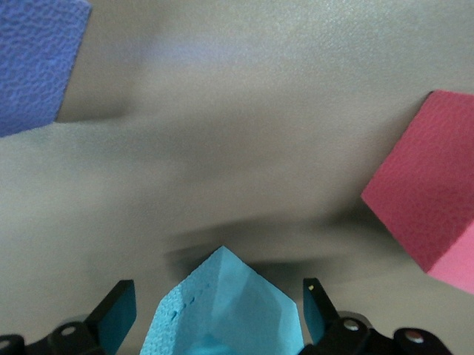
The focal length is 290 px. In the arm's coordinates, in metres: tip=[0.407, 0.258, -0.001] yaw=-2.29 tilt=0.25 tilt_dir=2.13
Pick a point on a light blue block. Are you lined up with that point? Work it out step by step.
Light blue block: pixel (223, 311)
Spot straight below the gripper: (220, 279)
Gap right in the image ≈ 0.006 m
Gap up in the image ≈ 0.023 m, after correcting for the viewing angle (in raw pixels, the point is below the landing spot)
Image right, in the arm's axes = (cos(yaw), sin(yaw)) = (cos(-2.29), sin(-2.29)) = (-0.659, -0.752)
Image up, in the arm's axes = (-sin(yaw), cos(yaw)) = (0.752, -0.659)
Move = gap right × image right + gap up × image up = 0.006 × (-0.659, -0.752) + 0.023 × (0.752, -0.659) = (0.013, -0.020) m
New position = tip + move = (0.407, 0.258) + (0.013, -0.020) = (0.420, 0.238) m
Length of the move = √(0.013² + (-0.020)²) = 0.024 m
Lined up (within 0.02 m)? 0.024 ≥ 0.02, so no
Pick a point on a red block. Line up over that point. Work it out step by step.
Red block: pixel (429, 200)
Spot straight below the gripper: (220, 279)
Gap right in the image ≈ 0.082 m
Gap up in the image ≈ 0.068 m
Image right, in the arm's axes = (cos(yaw), sin(yaw)) = (cos(-2.29), sin(-2.29)) = (-0.659, -0.752)
Image up, in the arm's axes = (-sin(yaw), cos(yaw)) = (0.752, -0.659)
Move = gap right × image right + gap up × image up = 0.082 × (-0.659, -0.752) + 0.068 × (0.752, -0.659) = (-0.003, -0.106) m
New position = tip + move = (0.407, 0.258) + (-0.003, -0.106) = (0.404, 0.152) m
Length of the move = √((-0.003)² + (-0.106)²) = 0.106 m
Already lined up (within 0.02 m)? 0.106 ≥ 0.02, so no
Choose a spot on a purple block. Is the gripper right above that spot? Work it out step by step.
Purple block: pixel (29, 60)
Spot straight below the gripper: (220, 279)
Gap right in the image ≈ -0.064 m
Gap up in the image ≈ 0.118 m
Image right, in the arm's axes = (cos(yaw), sin(yaw)) = (cos(-2.29), sin(-2.29)) = (-0.659, -0.752)
Image up, in the arm's axes = (-sin(yaw), cos(yaw)) = (0.752, -0.659)
Move = gap right × image right + gap up × image up = -0.064 × (-0.659, -0.752) + 0.118 × (0.752, -0.659) = (0.131, -0.030) m
New position = tip + move = (0.407, 0.258) + (0.131, -0.030) = (0.538, 0.228) m
Length of the move = √(0.131² + (-0.030)²) = 0.134 m
Lined up (within 0.02 m)? 0.134 ≥ 0.02, so no
